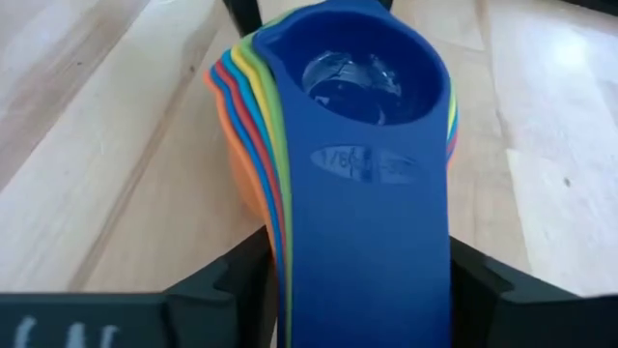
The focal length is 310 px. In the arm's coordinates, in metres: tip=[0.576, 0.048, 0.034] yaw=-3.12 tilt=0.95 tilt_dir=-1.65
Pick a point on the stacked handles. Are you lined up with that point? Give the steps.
Stacked handles: pixel (299, 266)
Where the gripper would land if lowered vertically: (340, 229)
Offset right in the picture ~ -0.018 m
Offset up in the picture ~ -0.025 m
Picture right, in the arm's axes = (cos(yaw), sin(yaw)) = (cos(-3.12), sin(-3.12)) = (-1.000, -0.022)
Picture up, in the arm's axes = (-sin(yaw), cos(yaw)) = (0.022, -1.000)
Move = offset right * picture right + offset up * picture up = -0.018 * (-1.000, -0.022) + (-0.025) * (0.022, -1.000) = (0.017, 0.025) m
Goal = tip + move = (0.576, 0.048) + (0.017, 0.025) = (0.593, 0.073) m
Length of the move = sqrt(0.017**2 + 0.025**2) = 0.030 m
Lined up (within 0.02 m)? 0.030 >= 0.02, so no
